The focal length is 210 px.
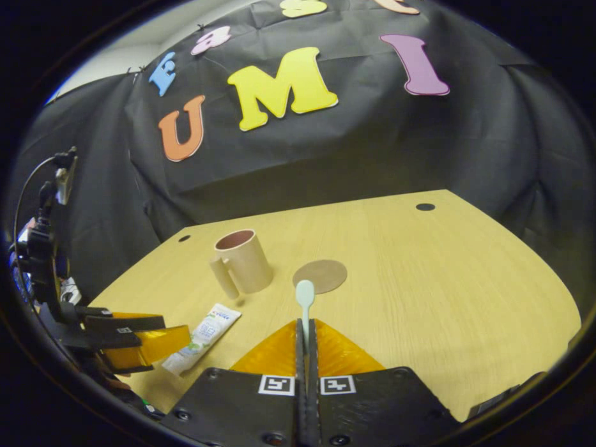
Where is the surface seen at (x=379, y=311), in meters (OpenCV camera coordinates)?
(0.098, 0.121, 0.213)

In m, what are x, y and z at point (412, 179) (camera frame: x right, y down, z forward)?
(0.349, -0.158, 0.545)

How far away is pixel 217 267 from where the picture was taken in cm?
24.8

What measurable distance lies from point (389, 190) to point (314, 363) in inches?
23.94

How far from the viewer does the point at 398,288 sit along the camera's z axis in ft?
0.787

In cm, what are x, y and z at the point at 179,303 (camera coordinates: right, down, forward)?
(-23.8, 17.4, 32.6)

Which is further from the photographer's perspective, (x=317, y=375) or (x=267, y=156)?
(x=267, y=156)

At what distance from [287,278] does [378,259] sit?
0.520ft

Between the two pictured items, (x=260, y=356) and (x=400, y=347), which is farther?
(x=400, y=347)

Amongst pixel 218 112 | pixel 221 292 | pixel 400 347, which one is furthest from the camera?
pixel 218 112

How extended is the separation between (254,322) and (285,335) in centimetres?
15.7

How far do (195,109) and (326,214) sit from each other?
29.10 inches

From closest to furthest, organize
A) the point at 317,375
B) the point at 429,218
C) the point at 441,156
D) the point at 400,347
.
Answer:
the point at 317,375
the point at 400,347
the point at 429,218
the point at 441,156

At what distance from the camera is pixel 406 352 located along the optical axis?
14.3 centimetres

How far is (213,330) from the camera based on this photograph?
229 millimetres

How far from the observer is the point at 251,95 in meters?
0.561

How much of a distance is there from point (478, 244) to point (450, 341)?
22.9 centimetres

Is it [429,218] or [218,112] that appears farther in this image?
[218,112]

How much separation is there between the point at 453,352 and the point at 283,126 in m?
0.704

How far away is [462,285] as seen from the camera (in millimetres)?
195

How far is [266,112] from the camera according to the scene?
0.574 m

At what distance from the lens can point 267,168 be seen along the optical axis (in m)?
0.650

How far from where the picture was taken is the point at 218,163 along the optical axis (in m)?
0.699
